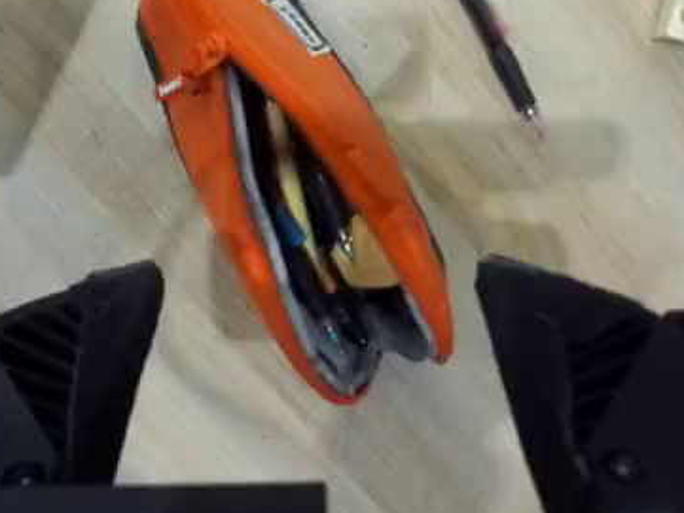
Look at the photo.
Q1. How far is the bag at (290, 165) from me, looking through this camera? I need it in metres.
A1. Estimated at 0.332 metres.

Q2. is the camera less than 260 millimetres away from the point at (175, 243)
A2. nope

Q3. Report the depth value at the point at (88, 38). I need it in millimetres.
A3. The point at (88, 38) sits about 356 millimetres away.

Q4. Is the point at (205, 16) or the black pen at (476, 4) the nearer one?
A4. Should be the point at (205, 16).

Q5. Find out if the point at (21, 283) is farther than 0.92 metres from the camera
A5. nope

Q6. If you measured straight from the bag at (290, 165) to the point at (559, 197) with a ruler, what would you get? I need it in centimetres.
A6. About 15.0 centimetres, straight-line.

